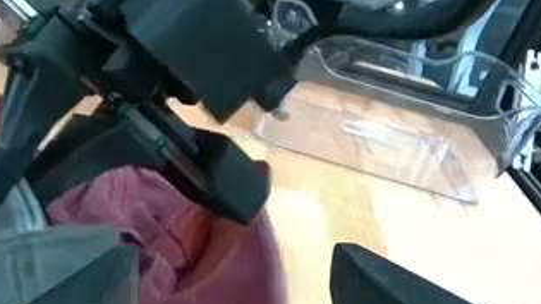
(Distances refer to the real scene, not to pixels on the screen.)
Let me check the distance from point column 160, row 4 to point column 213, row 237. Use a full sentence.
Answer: The segment joining point column 160, row 4 and point column 213, row 237 has a length of 0.168 meters.
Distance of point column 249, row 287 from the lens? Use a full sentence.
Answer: The camera depth at point column 249, row 287 is 0.295 meters.
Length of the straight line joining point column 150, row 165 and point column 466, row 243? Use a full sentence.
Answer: Going straight from point column 150, row 165 to point column 466, row 243 covers 0.329 meters.
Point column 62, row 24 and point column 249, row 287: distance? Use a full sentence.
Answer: Point column 62, row 24 and point column 249, row 287 sit about 0.165 meters from each other.
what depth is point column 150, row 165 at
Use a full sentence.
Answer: Point column 150, row 165 lies at roughly 0.239 meters from the camera.
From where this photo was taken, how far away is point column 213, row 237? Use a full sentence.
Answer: From the lens, point column 213, row 237 is about 0.324 meters away.
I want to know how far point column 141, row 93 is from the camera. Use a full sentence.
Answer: Along the camera's viewing axis, point column 141, row 93 is 0.226 meters out.
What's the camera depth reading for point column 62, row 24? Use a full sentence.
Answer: The z-distance from the camera to point column 62, row 24 is 0.208 meters.
